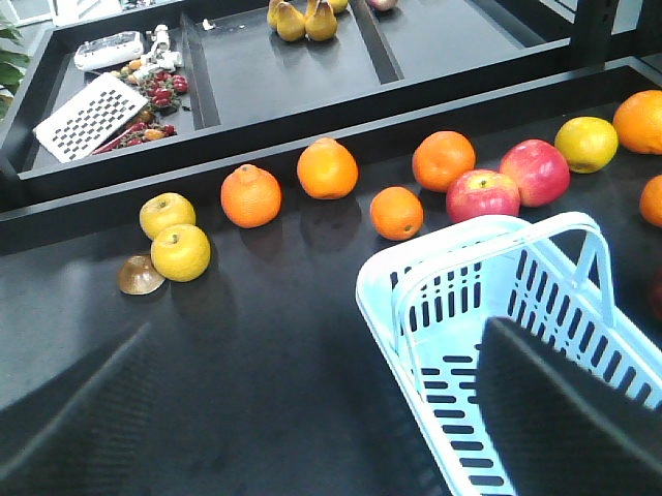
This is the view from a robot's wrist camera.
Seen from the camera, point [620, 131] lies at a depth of 76.3 centimetres.
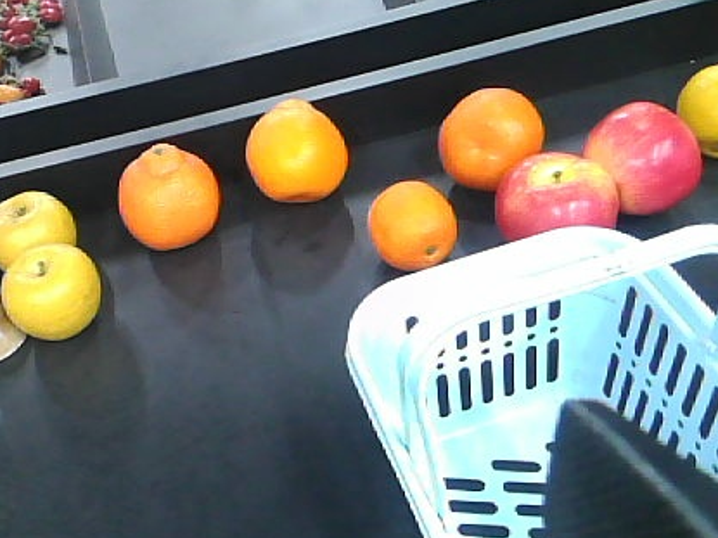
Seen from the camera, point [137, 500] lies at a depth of 60.5 centimetres.
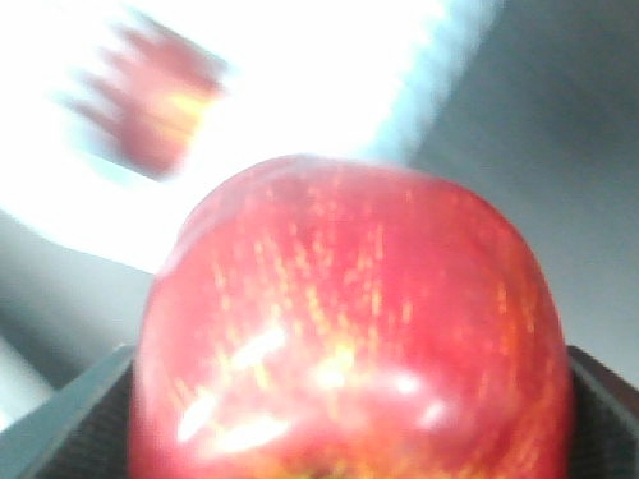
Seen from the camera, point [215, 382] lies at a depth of 8.8 centimetres.
